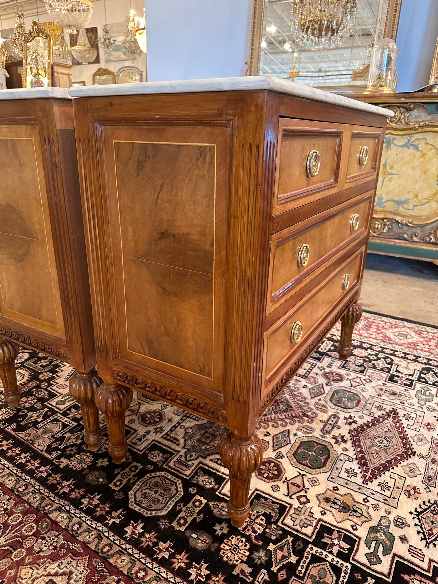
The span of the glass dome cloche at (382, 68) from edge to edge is 0.15 m.
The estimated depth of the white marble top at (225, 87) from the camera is 1.00 m.
